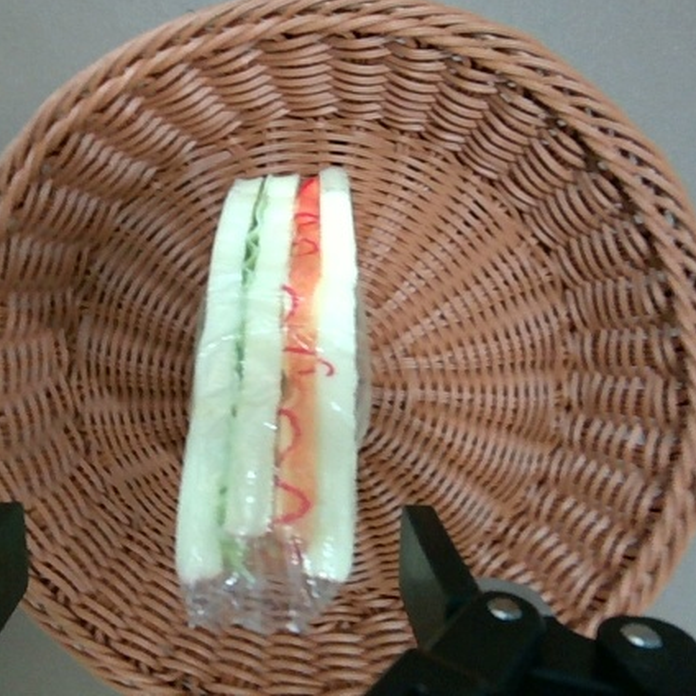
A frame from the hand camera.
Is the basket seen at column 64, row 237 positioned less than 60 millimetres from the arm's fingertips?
No

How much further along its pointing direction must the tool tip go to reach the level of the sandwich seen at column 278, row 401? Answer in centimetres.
2.7 centimetres

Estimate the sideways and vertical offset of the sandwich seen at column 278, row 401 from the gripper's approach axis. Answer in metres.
Right by 0.016 metres, up by 0.022 metres

